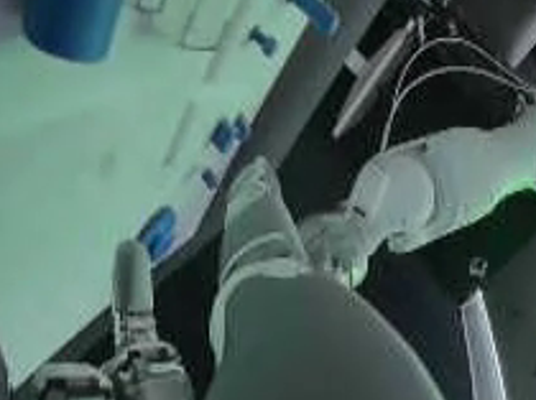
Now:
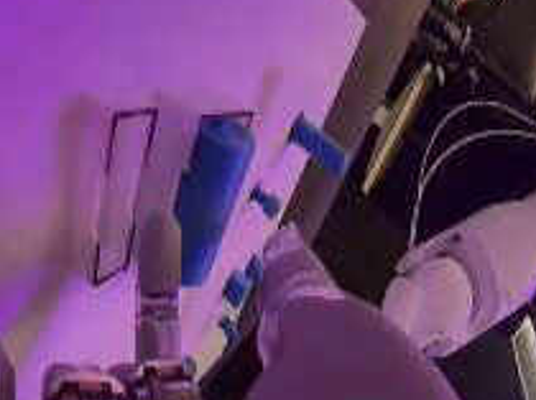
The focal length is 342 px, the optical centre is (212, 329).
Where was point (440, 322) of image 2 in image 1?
[403, 213]
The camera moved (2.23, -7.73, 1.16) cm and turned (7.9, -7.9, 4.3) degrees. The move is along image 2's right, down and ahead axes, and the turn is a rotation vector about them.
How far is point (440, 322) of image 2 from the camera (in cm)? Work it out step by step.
In image 1: (403, 213)
Lens distortion: too large to triangulate
Depth by eye ~ 31.3 cm
